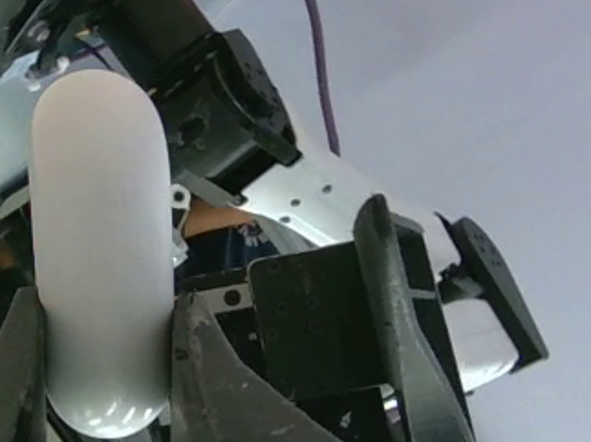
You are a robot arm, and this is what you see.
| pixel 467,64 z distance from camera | 74.8 cm. |
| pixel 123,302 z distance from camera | 12.9 cm. |
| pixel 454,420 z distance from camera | 24.7 cm. |
